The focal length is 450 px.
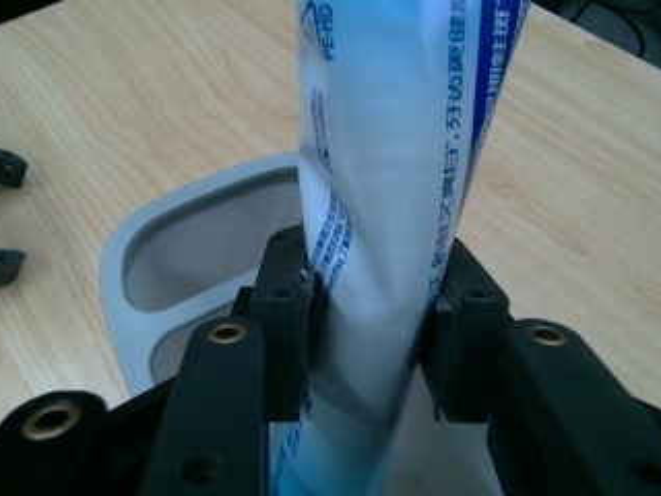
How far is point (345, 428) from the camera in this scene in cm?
8.6

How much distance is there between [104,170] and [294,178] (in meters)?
0.20

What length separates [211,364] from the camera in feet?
0.21

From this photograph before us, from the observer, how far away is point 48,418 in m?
0.06

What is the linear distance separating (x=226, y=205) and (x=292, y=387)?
0.224ft

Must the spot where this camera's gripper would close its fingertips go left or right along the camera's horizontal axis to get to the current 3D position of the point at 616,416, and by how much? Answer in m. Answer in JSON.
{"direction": "right", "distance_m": 0.029}

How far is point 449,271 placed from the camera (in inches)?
3.34

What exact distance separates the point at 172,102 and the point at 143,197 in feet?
0.27

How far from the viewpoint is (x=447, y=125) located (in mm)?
66

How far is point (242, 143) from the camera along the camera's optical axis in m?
0.29

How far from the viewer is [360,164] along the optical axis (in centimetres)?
7.0

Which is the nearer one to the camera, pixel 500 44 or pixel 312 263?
pixel 500 44

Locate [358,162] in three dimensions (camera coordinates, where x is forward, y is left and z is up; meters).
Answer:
(0.070, -0.004, 0.013)

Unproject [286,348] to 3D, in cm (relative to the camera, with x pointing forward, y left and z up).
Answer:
(7.8, 0.8, -1.7)

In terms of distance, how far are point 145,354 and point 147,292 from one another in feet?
0.07

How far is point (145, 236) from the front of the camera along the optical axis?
12.2cm

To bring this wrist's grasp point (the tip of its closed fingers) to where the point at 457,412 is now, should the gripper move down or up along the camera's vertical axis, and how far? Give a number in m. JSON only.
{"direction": "down", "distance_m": 0.023}

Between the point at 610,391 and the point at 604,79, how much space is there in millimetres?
337

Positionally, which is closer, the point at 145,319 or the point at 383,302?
the point at 383,302

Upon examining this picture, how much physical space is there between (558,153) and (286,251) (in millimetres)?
254

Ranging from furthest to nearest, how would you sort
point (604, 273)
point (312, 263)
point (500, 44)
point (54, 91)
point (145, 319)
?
point (54, 91), point (604, 273), point (145, 319), point (312, 263), point (500, 44)

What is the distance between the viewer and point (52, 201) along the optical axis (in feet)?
0.88

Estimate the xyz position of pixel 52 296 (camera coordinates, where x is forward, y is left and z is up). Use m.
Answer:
(0.235, 0.148, -0.026)

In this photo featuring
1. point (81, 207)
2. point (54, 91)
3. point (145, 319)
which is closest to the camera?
point (145, 319)

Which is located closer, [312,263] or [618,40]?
[312,263]

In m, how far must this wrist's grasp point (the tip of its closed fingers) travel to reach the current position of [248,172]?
0.04

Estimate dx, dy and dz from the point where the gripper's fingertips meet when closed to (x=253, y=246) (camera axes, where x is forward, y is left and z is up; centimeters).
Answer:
(2.9, 3.1, 0.7)
